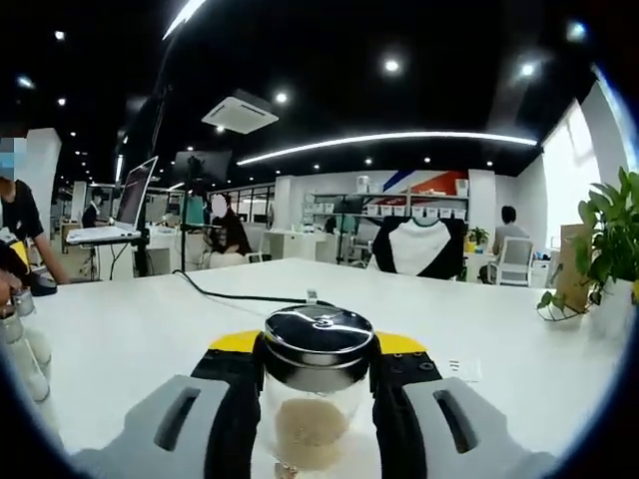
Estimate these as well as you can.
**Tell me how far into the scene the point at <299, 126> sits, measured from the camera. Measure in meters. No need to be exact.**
3.62

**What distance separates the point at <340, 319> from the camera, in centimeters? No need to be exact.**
11

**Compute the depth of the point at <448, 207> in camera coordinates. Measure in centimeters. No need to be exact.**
395

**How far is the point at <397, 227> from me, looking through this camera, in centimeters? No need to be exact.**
99

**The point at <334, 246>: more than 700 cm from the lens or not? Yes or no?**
No.

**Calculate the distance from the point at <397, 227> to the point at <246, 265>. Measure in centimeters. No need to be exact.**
73

